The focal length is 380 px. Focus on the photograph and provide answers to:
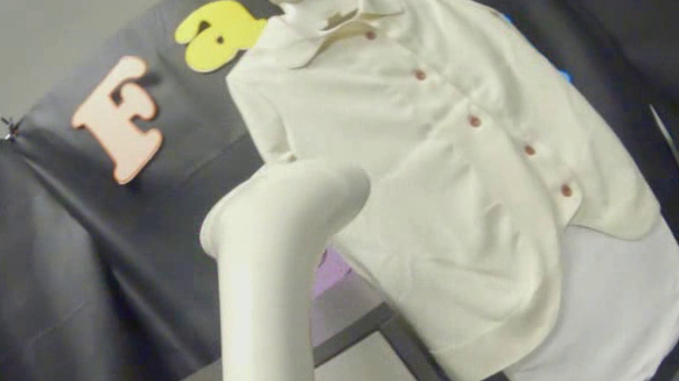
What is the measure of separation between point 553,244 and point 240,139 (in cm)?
66.0

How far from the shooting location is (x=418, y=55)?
494mm

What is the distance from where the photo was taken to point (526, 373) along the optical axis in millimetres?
383

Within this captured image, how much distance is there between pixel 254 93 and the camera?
510 millimetres

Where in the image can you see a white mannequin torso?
(618, 337)

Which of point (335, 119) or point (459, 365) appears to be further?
point (335, 119)

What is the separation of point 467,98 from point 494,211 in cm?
16.9

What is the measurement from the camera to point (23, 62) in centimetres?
98.3

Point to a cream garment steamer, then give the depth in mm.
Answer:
(268, 348), 108 mm

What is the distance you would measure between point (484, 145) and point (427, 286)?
0.682ft

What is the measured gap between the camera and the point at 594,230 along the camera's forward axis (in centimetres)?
40.9

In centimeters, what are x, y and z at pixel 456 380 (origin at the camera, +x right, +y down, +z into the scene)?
(15.5, 25.6, 40.1)

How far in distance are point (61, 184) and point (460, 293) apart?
0.970m

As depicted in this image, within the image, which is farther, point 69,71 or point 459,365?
point 69,71

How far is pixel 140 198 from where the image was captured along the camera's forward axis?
815mm

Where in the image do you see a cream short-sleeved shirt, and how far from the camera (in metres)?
[443,162], 0.450 metres

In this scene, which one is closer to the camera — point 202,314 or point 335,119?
point 335,119

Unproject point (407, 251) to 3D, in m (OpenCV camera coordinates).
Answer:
(0.078, 0.076, 0.422)

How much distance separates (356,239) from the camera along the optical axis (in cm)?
44.3

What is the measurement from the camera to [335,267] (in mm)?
782
